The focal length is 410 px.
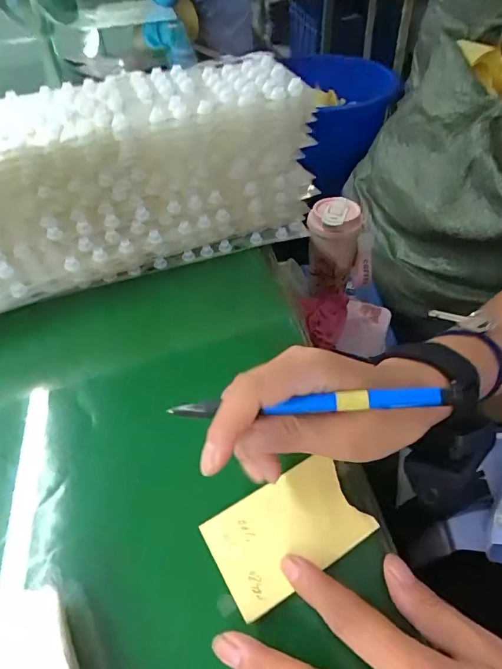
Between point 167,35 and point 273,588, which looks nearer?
point 273,588

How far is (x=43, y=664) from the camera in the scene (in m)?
0.179

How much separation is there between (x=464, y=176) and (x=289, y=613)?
77.7cm

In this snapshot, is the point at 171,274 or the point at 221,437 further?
the point at 171,274

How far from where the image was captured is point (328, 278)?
711mm

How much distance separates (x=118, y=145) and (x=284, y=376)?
0.237m

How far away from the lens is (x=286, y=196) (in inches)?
15.81

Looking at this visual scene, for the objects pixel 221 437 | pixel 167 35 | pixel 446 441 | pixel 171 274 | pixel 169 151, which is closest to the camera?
pixel 221 437

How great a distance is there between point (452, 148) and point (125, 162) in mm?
712

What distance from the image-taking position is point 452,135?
2.608ft

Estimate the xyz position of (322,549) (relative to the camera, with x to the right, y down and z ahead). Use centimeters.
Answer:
(4.0, 12.1, 23.1)

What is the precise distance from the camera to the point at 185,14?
1.017 metres

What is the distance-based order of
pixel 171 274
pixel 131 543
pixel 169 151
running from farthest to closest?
pixel 171 274 → pixel 169 151 → pixel 131 543

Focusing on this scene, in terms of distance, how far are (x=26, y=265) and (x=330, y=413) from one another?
290mm

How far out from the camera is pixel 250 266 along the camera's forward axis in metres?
0.452

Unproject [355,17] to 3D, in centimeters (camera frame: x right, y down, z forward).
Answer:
(37.0, -112.2, 145.3)

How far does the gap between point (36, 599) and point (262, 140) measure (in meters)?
0.358

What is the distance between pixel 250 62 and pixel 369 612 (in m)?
0.438

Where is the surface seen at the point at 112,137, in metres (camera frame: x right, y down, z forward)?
(-0.106, -0.150, 0.313)

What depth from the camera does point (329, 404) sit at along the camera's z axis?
0.200m

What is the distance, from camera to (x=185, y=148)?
1.118ft

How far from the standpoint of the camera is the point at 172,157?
0.342m

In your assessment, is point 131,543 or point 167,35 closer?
point 131,543
